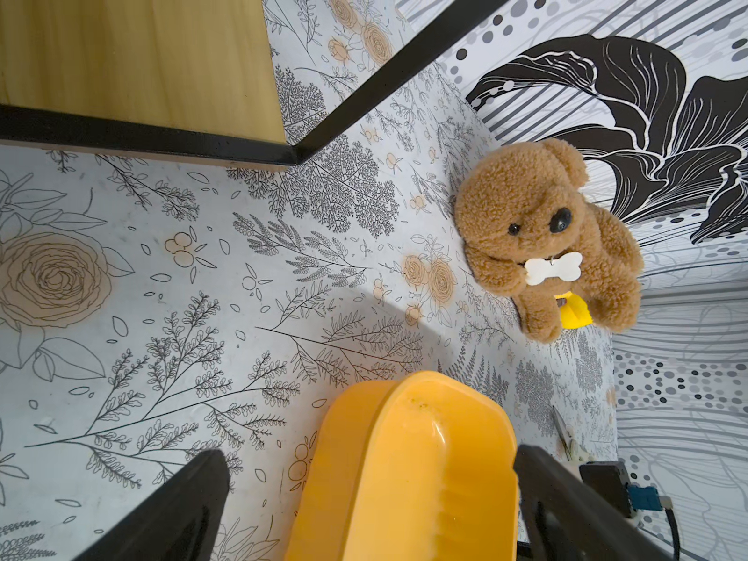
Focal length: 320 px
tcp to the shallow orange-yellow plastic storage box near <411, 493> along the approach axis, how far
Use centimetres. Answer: Roughly 9.0 cm
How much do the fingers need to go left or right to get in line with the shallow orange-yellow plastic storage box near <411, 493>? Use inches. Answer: 1.4 in to the right
